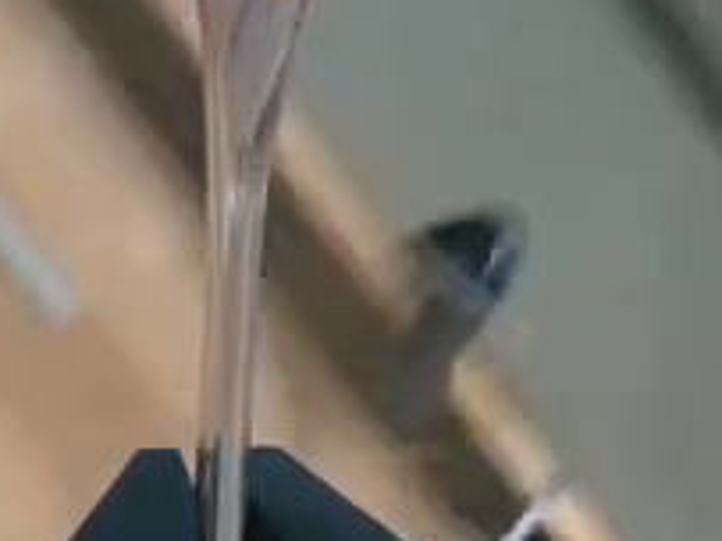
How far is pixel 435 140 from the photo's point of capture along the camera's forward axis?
1460mm

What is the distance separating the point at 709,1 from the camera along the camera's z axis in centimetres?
172.6

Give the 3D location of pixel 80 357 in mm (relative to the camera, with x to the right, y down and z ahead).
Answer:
(-84, 26, 339)

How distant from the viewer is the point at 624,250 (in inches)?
62.04

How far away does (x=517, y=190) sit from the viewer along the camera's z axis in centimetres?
150.8

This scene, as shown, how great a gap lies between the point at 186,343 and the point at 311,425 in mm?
49

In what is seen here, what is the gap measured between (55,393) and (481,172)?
3.895ft

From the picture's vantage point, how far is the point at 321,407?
14.88 inches

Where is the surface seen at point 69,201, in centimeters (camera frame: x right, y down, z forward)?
(-8.9, -2.1, 34.6)

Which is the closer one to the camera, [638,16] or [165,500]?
[165,500]

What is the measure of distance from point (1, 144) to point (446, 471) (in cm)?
17.5

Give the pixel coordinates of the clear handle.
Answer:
(218, 450)

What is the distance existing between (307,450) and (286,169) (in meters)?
0.089

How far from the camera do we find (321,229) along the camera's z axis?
0.371 meters

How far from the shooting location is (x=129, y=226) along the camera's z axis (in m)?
0.355

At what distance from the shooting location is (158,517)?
0.285 feet
